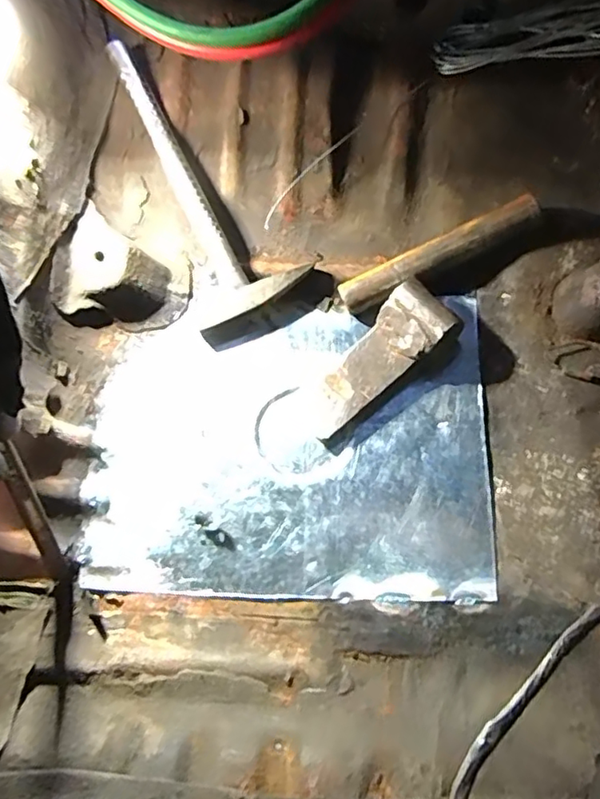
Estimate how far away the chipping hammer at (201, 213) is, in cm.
53.3
